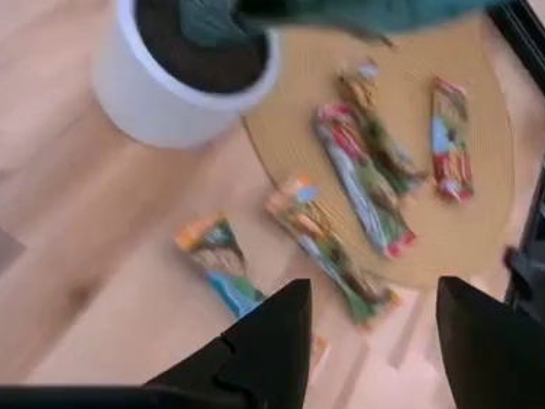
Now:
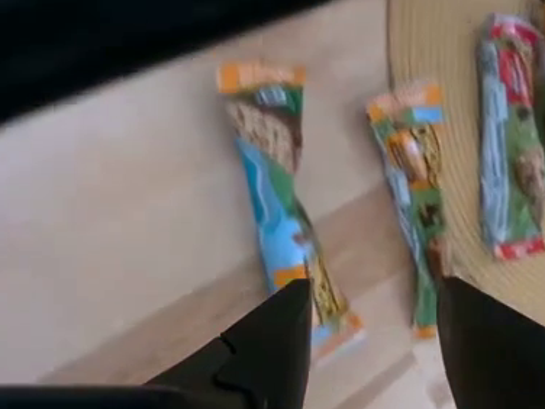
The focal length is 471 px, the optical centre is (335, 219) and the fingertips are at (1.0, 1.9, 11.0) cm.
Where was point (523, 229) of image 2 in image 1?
[396, 232]
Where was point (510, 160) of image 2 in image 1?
[368, 192]
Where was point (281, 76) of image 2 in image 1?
[211, 219]
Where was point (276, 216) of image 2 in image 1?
[247, 305]
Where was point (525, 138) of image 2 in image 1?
[370, 175]
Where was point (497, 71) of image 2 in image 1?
[335, 142]
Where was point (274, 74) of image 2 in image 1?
[207, 222]
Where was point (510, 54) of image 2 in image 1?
[337, 127]
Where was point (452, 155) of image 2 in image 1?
[333, 209]
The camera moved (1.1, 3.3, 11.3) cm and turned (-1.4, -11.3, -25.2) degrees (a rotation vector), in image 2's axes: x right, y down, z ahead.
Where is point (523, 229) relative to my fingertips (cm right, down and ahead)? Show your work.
Same point in image 1: (396, 232)
Lens distortion: small
Corrected for the turn = (396, 232) rotated by (1.4, 11.3, 25.2) degrees = (481, 268)
Disparity in x = 481 - 523 = -42 px
Pixels from centre = 481 - 335 = 146 px
Depth = (focal length · move right - pixels from centre · move ahead) / disparity = (471 · 1.1 - 146 · 11.3) / (-42) = (518.1 - 1649.8) / (-42) = -1131.7 / (-42) = 26.9 cm
Right of the camera = (x - centre x) · depth / focal length = (523 - 335) · 26.9 / 471 = 10.7 cm
Down from the camera = (y - centre y) · depth / focal length = (229 - 219) · 26.9 / 471 = 0.6 cm
From the fingertips = (right, down, depth) - fingertips = (10.7, 0.6, 26.9) - (1.0, 1.9, 11.0) = (9.7, -1.3, 15.9) cm
If I closed now, would that point be between the fingertips? no
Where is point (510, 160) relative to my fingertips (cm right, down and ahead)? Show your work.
Same point in image 1: (368, 192)
Lens distortion: small
Corrected for the turn = (368, 192) rotated by (1.4, 11.3, 25.2) degrees = (472, 218)
Disparity in y = 218 - 160 = 58 px
Pixels from centre = 218 - 219 = -1 px
Depth = (focal length · move down - pixels from centre · move ahead) / disparity = (471 · 3.3 - (-1) · 11.3) / 58 = (1554.3 - (-11.3)) / 58 = 1565.6 / 58 = 27.0 cm
Right of the camera = (x - centre x) · depth / focal length = (510 - 335) · 27.0 / 471 = 10.0 cm
Down from the camera = (y - centre y) · depth / focal length = (160 - 219) · 27.0 / 471 = -3.4 cm
From the fingertips = (right, down, depth) - fingertips = (10.0, -3.4, 27.0) - (1.0, 1.9, 11.0) = (9.0, -5.3, 16.0) cm
If I closed now, would that point be between the fingertips? no
